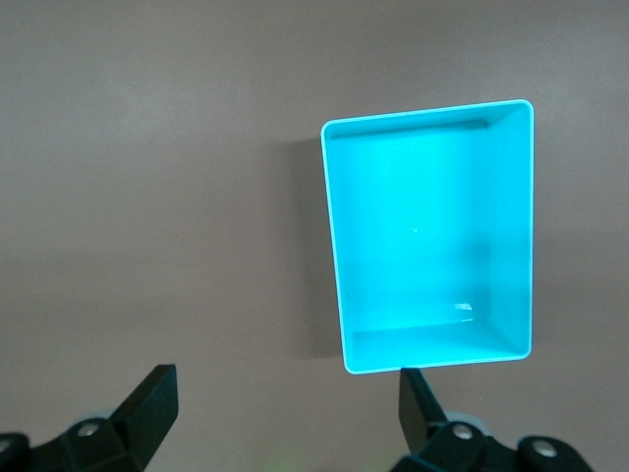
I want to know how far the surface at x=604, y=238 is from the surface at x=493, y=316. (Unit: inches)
7.7

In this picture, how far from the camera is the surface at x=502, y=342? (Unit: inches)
20.0

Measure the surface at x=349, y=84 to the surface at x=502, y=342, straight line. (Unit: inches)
16.0

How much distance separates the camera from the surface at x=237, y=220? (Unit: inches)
22.1

